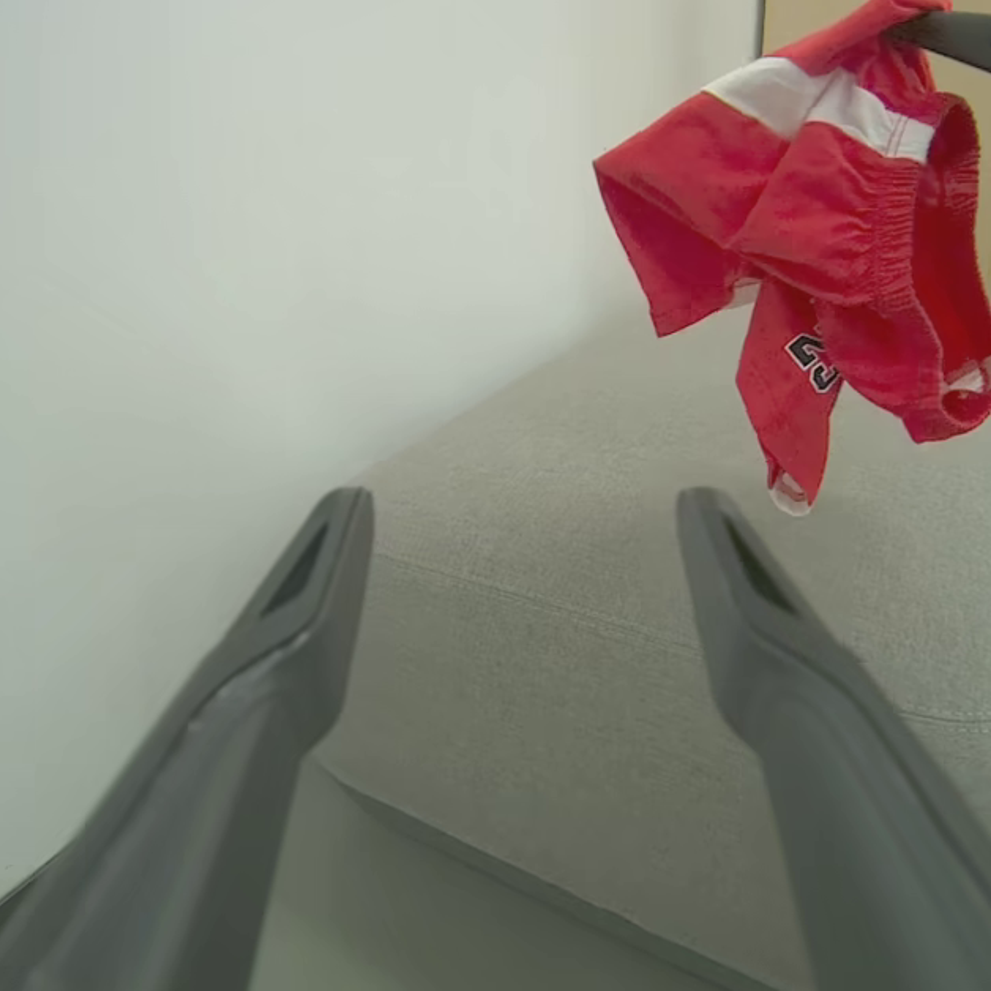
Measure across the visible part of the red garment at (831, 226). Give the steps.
Physical span ~ 21.8 cm
Endpoints: (751, 63), (935, 438)
Apparent span = sqrt((935 - 751)**2 + (438 - 63)**2) = 418 px
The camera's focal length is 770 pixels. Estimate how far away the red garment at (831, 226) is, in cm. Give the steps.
Depth = focal length * physical span / apparent span = 770 * 21.8 / 418 = 40.2 cm
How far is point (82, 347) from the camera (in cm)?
64.5
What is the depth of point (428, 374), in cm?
104.4
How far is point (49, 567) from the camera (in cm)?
65.4
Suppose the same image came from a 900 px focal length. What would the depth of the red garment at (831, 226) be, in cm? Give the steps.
Depth = focal length * physical span / apparent span = 900 * 21.8 / 418 = 46.9 cm
